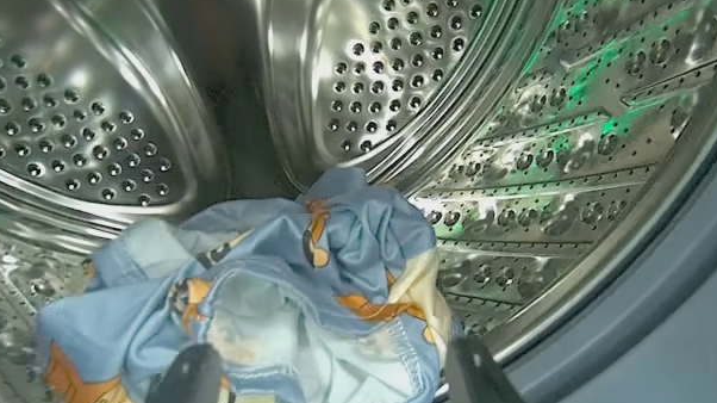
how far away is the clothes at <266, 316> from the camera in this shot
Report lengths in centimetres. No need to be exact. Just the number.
20
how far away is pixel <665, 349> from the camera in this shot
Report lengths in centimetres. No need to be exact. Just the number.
16
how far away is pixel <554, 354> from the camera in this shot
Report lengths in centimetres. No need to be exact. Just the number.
19
